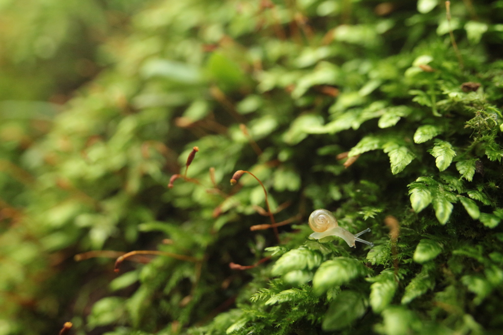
Operator: What's the distance between the reddish-brown stem at (154, 253) and the small green leaf at (336, 273)?
Robot: Approx. 22 mm.
Operator: What distance separates the reddish-brown stem at (154, 253) from the camera?
Robot: Approx. 40 mm.
